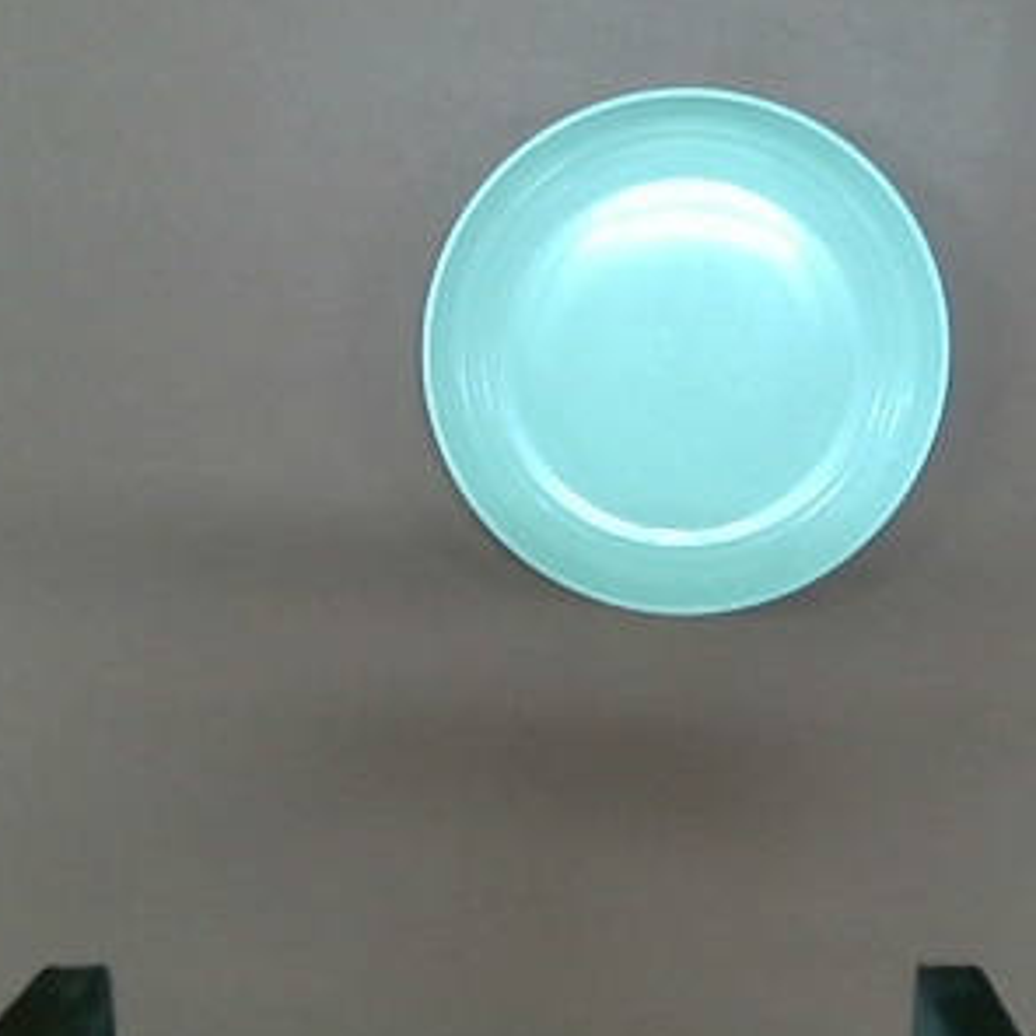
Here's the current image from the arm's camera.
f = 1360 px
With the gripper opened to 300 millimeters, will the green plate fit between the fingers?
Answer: Yes.
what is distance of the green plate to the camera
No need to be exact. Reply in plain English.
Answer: The green plate has a depth from the camera of 526 millimeters.
